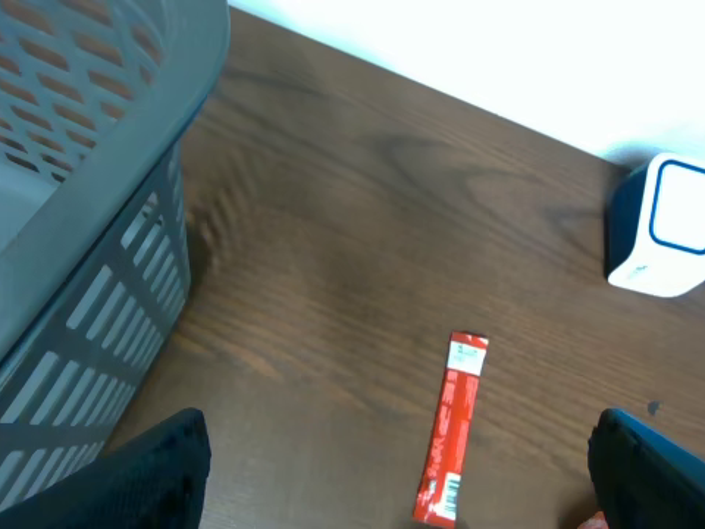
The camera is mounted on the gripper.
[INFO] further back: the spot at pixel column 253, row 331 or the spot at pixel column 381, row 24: the spot at pixel column 381, row 24
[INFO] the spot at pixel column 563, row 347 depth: 44.1 cm
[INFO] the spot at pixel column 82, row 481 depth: 6.7 cm
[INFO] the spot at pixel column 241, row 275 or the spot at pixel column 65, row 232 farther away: the spot at pixel column 241, row 275
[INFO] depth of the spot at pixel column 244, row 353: 40.0 cm
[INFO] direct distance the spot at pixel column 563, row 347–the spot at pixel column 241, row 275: 30.6 cm
